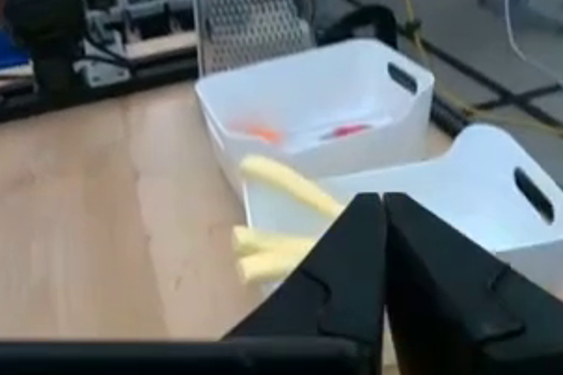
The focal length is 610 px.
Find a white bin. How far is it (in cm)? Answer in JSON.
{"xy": [323, 90], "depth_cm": 62.8}
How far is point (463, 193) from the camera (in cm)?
47.9
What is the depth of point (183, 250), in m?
0.49
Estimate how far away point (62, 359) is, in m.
0.04
